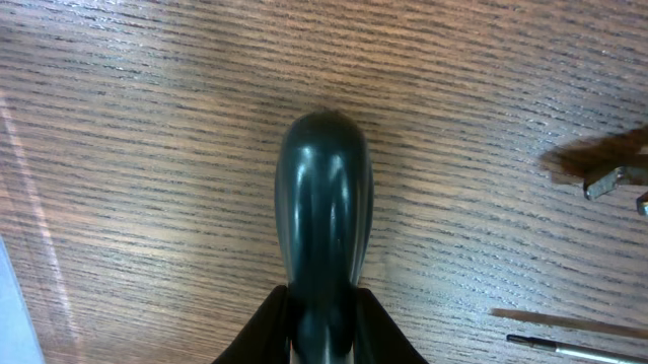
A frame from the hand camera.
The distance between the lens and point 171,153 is 8.9 cm.
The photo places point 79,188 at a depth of 9.4 cm.
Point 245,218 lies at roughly 9.4 cm from the camera.
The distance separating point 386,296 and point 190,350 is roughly 7.1 cm.
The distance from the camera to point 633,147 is 8.1 cm.
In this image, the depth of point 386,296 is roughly 10.1 cm.
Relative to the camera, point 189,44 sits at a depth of 7.9 cm.
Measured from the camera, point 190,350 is 11.3 cm away.
